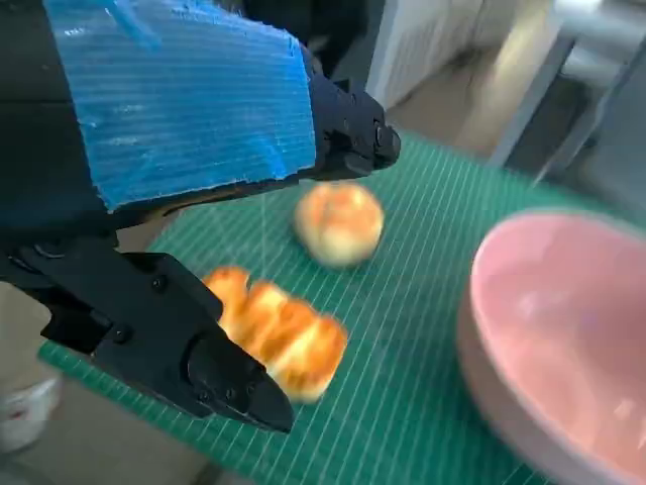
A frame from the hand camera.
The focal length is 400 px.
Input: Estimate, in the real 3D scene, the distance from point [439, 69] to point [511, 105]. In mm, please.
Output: 452 millimeters
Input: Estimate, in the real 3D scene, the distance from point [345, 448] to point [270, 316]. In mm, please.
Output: 95 millimeters
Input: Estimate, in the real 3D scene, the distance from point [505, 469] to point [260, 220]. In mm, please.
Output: 267 millimeters
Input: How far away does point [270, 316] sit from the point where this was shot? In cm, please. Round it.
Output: 26 centimeters
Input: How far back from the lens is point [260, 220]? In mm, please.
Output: 366 millimeters
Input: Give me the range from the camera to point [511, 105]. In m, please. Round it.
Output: 2.09 meters
